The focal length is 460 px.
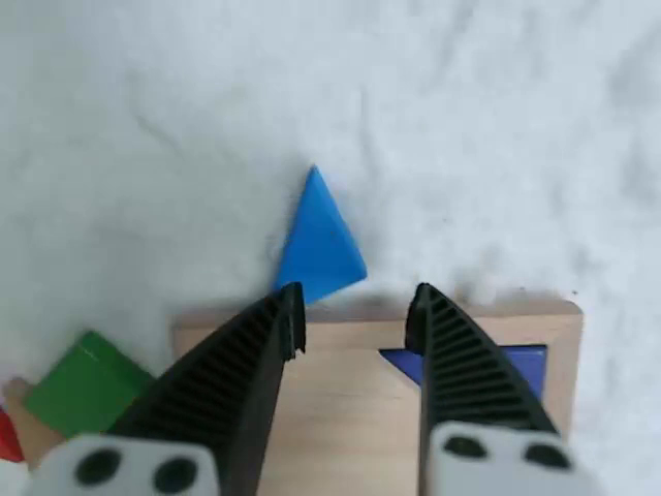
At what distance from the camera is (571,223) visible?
13.1cm

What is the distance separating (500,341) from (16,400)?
16.1cm

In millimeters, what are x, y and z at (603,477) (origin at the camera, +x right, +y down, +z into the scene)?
(90, 78, 159)

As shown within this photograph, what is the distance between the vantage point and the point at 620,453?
6.11 inches

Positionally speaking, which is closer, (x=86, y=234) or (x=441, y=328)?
(x=441, y=328)

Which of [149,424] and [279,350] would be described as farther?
[279,350]

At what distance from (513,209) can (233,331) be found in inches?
3.24

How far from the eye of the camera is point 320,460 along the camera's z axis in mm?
162

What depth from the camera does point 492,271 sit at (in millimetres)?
137

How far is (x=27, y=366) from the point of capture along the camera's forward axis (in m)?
0.159

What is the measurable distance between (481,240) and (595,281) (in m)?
0.036

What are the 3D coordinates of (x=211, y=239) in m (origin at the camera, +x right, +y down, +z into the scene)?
(-0.039, -0.003, 0.140)

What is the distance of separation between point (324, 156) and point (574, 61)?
0.068 m

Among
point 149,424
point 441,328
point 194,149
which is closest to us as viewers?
point 149,424

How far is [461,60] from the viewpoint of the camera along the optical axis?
0.391 ft

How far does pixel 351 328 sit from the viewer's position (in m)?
0.136

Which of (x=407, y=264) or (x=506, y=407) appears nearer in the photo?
(x=506, y=407)

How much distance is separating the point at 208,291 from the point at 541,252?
0.101m

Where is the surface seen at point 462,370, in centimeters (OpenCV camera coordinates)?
(2.5, 2.5, 9.7)

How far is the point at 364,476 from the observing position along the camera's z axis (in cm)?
16.3

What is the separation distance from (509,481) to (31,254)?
14.6 centimetres

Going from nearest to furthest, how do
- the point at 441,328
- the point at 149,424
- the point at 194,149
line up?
the point at 149,424 < the point at 441,328 < the point at 194,149

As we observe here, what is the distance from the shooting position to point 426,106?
0.123 m
